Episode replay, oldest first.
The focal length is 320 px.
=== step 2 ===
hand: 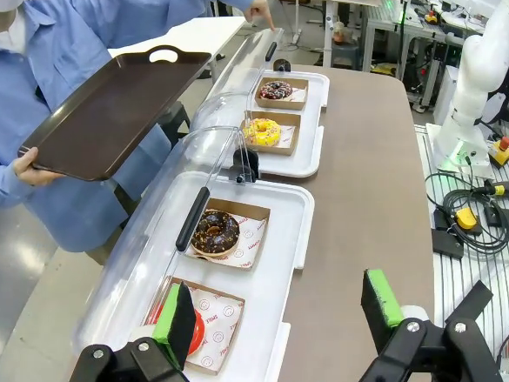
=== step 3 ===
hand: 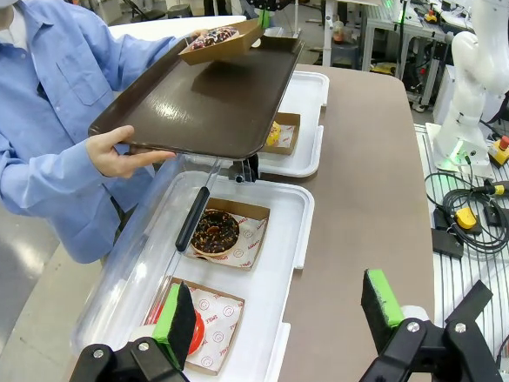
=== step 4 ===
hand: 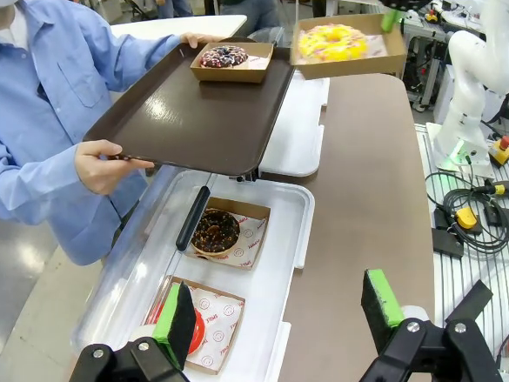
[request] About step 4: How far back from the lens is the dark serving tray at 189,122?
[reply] 0.488 m.
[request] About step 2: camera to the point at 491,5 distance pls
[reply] 1.590 m.
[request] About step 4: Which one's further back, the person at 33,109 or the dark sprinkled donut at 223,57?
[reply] The dark sprinkled donut.
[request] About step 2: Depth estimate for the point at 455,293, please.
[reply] 0.626 m.
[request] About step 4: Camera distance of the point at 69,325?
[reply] 1.179 m.
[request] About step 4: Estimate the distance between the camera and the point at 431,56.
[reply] 2.187 m.
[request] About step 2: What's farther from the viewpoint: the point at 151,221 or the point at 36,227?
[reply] The point at 36,227.
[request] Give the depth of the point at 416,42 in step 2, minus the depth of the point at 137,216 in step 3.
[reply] 1.920 m.
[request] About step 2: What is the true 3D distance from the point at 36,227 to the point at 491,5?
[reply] 3.521 m.
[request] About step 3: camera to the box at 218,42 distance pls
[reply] 0.523 m.
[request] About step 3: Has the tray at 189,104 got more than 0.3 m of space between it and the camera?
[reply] Yes.
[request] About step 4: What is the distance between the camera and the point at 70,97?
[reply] 0.510 m.
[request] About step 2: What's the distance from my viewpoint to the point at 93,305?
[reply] 0.471 m.
